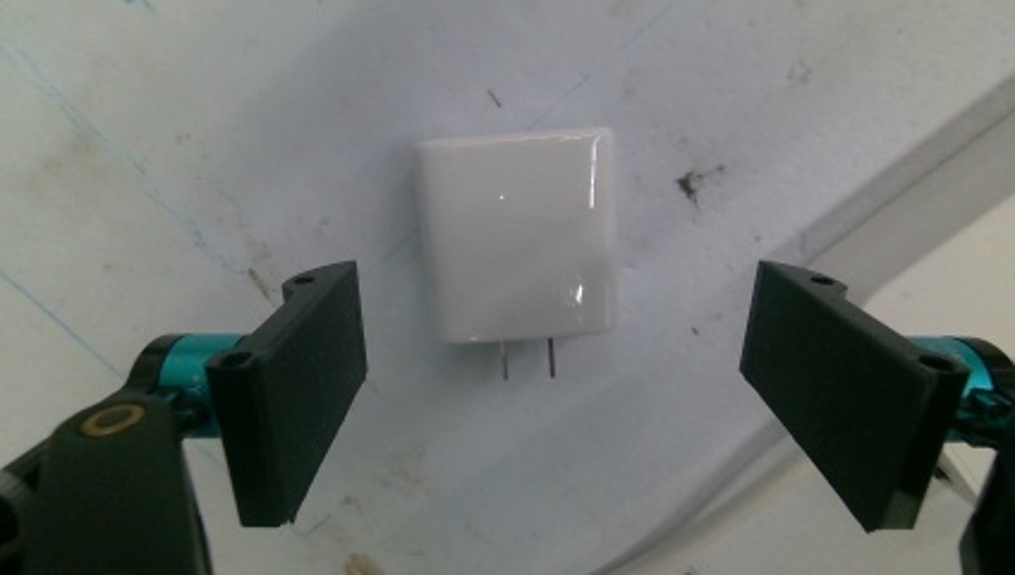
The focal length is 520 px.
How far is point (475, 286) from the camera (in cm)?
11.8
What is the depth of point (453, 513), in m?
0.168
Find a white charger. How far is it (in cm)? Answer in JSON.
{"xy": [515, 188], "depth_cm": 11.2}
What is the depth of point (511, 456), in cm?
16.2
